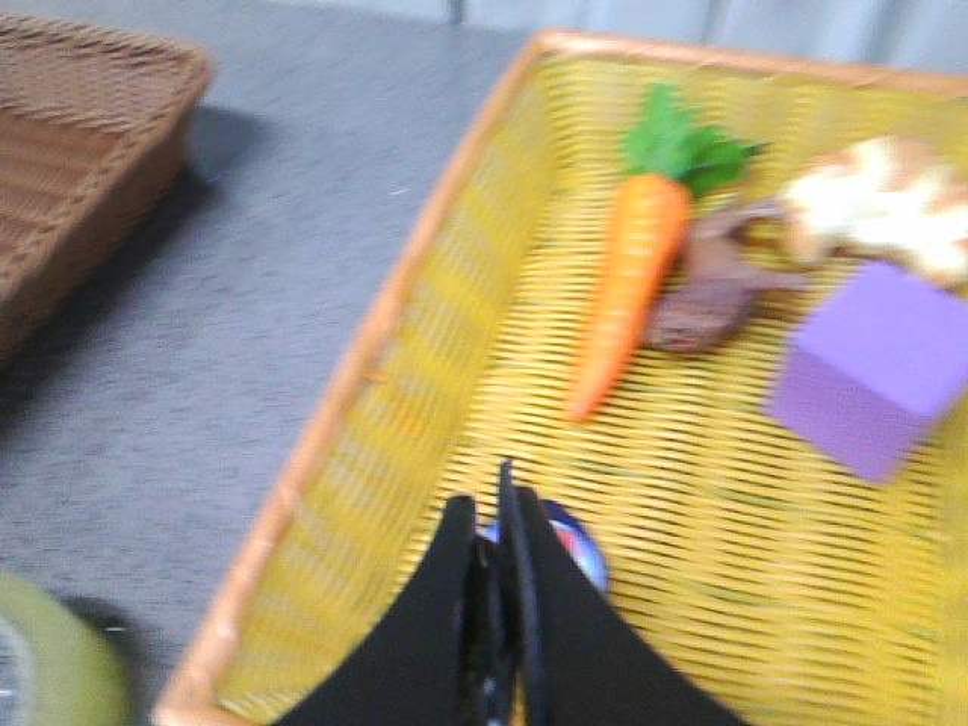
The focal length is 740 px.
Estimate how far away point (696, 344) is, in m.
0.360
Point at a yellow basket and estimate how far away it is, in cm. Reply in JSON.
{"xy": [802, 586], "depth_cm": 30.6}
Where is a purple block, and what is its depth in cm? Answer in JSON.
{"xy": [874, 369], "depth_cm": 29.7}
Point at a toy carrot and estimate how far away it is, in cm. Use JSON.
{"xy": [681, 159], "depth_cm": 40.4}
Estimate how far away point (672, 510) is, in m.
0.328
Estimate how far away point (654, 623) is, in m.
0.299
